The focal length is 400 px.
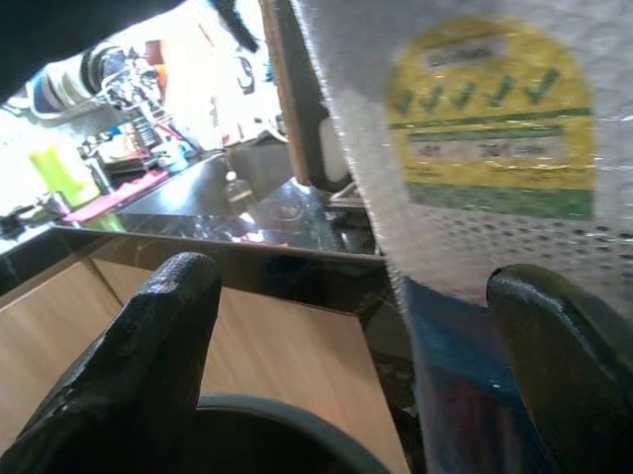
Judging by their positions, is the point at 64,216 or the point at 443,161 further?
the point at 64,216

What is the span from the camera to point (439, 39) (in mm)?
139

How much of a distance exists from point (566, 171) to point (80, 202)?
1538 mm

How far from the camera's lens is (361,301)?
18.16 inches

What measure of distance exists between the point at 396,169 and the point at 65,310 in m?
1.267

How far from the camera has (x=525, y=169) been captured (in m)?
0.146

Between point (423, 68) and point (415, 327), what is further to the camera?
point (415, 327)

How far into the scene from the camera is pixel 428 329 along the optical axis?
0.278 meters

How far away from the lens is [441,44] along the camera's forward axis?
5.47 inches

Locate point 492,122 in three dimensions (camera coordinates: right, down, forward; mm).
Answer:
(61, -40, 142)

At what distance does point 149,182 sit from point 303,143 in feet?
3.215

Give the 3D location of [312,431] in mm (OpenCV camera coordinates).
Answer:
(-4, 90, 182)

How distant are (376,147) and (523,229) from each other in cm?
7.5

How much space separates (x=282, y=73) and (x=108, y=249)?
2.627 feet

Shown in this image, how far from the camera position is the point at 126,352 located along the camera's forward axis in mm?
60

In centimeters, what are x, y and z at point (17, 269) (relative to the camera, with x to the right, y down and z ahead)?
(-83.4, 9.6, 109.0)

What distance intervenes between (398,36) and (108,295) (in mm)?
1301

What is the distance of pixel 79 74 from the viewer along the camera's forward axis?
1346 millimetres

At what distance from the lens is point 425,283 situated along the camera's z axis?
0.780 ft

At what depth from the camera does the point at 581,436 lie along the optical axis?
6.8cm

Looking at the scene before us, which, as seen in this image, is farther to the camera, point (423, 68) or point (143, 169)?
point (143, 169)

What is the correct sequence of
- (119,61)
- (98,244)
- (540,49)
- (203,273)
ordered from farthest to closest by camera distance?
(119,61)
(98,244)
(540,49)
(203,273)

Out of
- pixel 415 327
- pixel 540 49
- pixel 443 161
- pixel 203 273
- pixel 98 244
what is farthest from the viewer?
pixel 98 244
